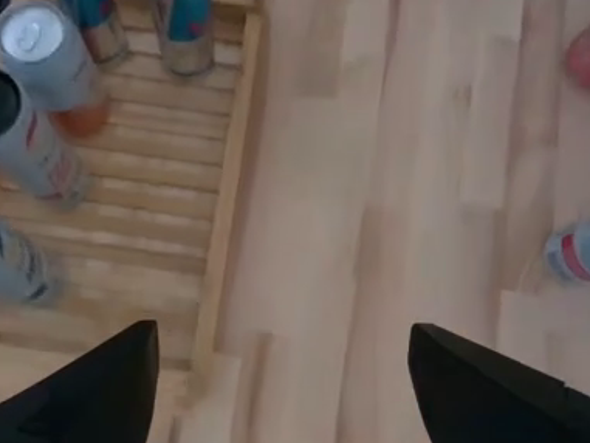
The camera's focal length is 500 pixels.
[request] If I want the fingers aimed exactly at the Red Bull can at (188, 59), how do I shift them without going forward?
1) 71 mm to the right, 75 mm down
2) 71 mm to the left, 75 mm down
3) 71 mm to the left, 75 mm up
4) 71 mm to the right, 75 mm up
[reply] 3) 71 mm to the left, 75 mm up
[request] What's the approach distance from the fingertips to the Red Bull can at (188, 59)?
1) 639 mm
2) 1003 mm
3) 407 mm
[reply] 3) 407 mm
